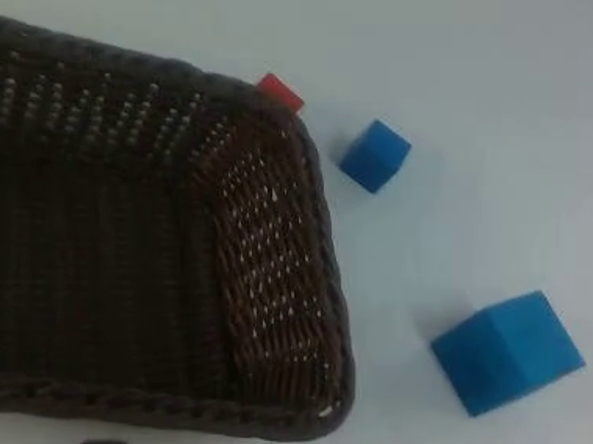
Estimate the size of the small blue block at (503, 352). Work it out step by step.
Real span ~ 6.7 cm
Opposite edges: (451, 379), (561, 324)
Span in pixels = sqrt((561 - 451)**2 + (379 - 324)**2) = 123 px
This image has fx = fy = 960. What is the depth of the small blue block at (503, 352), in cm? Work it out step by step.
Depth = focal length * real span / span in pixels = 960 * 6.7 / 123 = 52.3 cm
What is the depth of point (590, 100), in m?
0.768
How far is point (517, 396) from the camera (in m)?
0.518
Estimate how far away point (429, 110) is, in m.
0.675
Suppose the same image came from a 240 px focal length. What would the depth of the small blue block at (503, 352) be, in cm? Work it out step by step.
Depth = focal length * real span / span in pixels = 240 * 6.7 / 123 = 13.1 cm
